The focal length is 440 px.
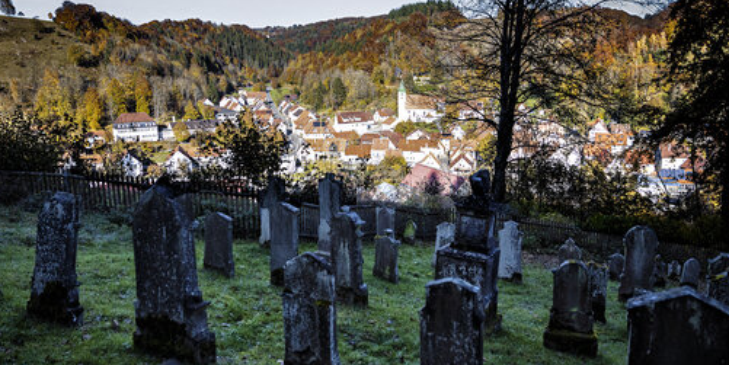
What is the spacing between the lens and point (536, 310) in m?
9.59

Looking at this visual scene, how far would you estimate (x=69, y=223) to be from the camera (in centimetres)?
590

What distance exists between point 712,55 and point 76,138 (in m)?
23.0

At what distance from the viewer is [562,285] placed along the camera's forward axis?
6769mm

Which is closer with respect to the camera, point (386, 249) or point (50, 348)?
point (50, 348)

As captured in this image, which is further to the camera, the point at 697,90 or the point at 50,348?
the point at 697,90

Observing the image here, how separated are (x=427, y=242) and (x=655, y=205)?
32.8ft

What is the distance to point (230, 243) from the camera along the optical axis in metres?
9.56

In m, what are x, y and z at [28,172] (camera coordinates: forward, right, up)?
(14.83, -11.01, 0.32)

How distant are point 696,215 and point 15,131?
2612cm

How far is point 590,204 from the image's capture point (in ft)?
66.5

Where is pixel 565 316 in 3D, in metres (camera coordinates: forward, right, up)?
(6.88, 3.23, -2.15)

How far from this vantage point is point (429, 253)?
15.8m

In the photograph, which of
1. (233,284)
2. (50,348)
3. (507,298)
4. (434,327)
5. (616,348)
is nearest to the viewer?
(434,327)

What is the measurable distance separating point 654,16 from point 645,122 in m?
4.38

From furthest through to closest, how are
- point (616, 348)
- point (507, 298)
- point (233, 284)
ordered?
point (507, 298), point (233, 284), point (616, 348)

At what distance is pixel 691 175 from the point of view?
15.7 meters

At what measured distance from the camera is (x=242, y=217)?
14047 mm

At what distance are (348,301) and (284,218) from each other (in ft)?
6.97

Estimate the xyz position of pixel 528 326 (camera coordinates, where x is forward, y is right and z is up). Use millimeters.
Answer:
(8237, 3165, -2766)

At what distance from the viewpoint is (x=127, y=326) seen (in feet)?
20.2

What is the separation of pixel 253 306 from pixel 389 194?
15320 mm

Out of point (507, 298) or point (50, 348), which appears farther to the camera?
point (507, 298)
